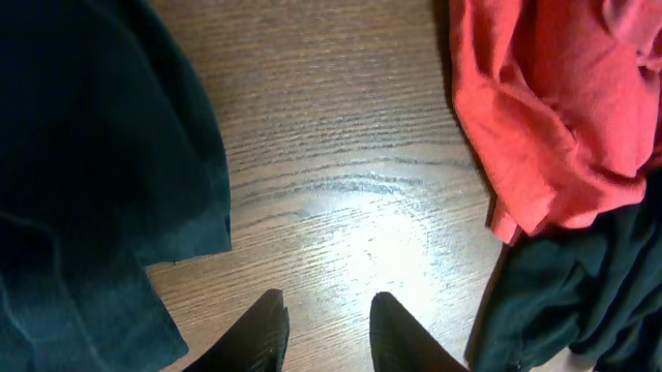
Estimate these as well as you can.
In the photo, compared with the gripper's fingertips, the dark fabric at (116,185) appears higher.
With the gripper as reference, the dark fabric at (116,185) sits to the left.
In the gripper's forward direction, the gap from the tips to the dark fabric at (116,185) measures 3.2 cm.
